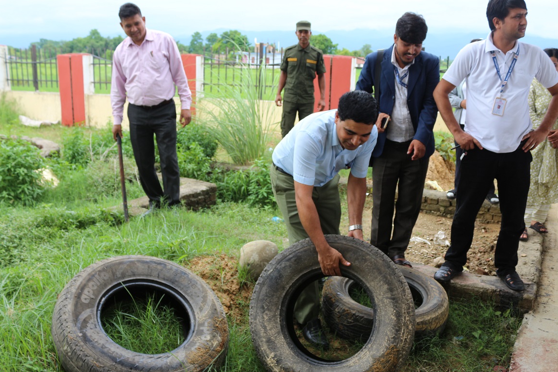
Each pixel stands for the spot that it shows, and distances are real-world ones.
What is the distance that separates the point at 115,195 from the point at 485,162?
4.59m

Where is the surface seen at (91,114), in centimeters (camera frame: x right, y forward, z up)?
(-559, 1437, 213)

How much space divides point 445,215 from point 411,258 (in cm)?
152

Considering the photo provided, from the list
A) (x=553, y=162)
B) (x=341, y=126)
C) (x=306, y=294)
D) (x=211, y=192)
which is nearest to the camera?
(x=341, y=126)

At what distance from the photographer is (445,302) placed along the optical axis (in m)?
3.22

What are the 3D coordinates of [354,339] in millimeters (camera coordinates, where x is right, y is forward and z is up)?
(506, 3187, -1036)

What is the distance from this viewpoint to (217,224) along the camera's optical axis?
198 inches

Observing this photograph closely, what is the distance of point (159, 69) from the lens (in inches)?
193

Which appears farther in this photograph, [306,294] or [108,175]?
[108,175]

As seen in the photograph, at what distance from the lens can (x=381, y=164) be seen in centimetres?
370

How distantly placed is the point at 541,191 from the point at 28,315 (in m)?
4.80

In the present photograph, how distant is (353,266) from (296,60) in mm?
5176

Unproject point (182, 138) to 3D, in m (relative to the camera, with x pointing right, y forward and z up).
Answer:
(-1.57, 7.80, 0.78)

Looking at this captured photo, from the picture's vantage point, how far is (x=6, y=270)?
11.8 ft

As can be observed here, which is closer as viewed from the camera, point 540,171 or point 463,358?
point 463,358

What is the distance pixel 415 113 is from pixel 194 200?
3212mm

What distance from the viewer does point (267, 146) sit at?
26.8ft

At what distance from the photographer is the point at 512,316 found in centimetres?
343

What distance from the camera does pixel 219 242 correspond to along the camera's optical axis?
4.44m

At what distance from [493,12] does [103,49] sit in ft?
53.8

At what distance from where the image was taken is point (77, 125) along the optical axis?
509 inches

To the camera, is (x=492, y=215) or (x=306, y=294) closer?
(x=306, y=294)

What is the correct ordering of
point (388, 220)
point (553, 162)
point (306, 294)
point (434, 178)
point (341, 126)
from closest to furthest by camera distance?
point (341, 126), point (306, 294), point (388, 220), point (553, 162), point (434, 178)
